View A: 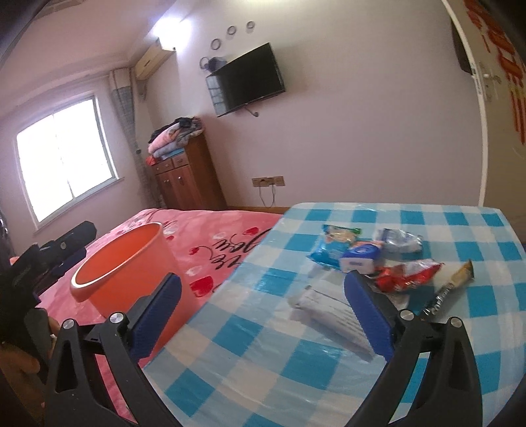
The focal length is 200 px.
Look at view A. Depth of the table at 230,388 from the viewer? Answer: 17.1 cm.
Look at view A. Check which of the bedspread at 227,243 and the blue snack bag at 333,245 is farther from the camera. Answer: The bedspread.
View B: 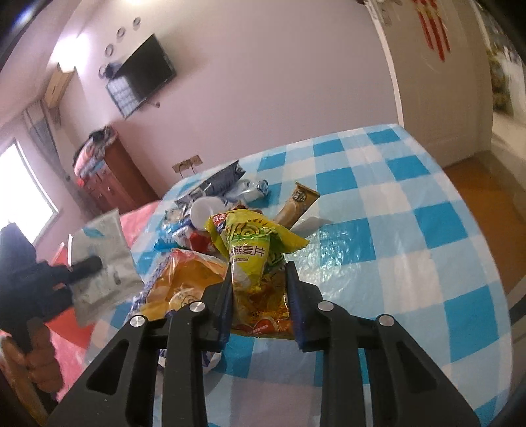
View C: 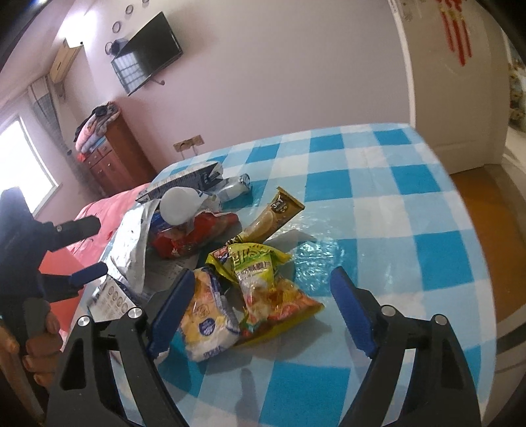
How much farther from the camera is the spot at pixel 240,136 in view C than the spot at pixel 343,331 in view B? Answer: 141.2 cm.
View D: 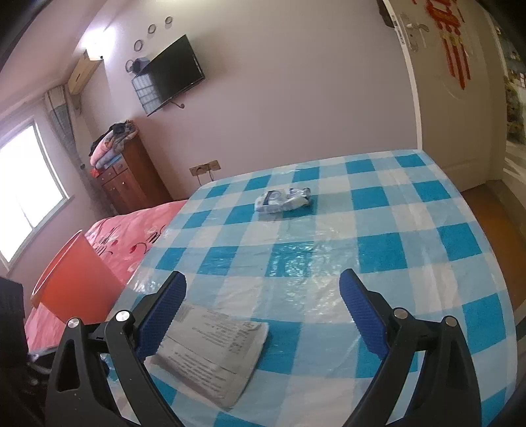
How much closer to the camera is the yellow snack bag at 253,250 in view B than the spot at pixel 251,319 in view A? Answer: 15.8 cm.
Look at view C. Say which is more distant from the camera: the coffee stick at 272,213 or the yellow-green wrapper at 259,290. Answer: The coffee stick.
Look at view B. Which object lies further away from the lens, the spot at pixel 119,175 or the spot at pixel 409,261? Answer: The spot at pixel 119,175.
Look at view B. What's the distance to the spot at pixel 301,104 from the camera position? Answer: 117.9 cm.
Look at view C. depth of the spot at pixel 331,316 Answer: 13.4 cm.
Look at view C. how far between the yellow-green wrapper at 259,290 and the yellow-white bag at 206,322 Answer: 5.6 cm.
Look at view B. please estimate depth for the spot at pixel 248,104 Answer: 124.8 cm.
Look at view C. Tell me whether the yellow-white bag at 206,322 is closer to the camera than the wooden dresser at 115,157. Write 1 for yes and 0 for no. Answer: 1
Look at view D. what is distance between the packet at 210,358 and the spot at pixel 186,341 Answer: 3.6 cm.
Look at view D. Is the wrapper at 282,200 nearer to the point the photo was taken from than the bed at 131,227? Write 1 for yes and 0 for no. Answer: 1
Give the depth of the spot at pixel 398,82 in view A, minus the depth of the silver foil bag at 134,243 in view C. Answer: 67.1 cm.
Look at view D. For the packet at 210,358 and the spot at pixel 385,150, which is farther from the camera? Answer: The spot at pixel 385,150.
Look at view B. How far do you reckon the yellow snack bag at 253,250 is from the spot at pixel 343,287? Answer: 10.9 cm.
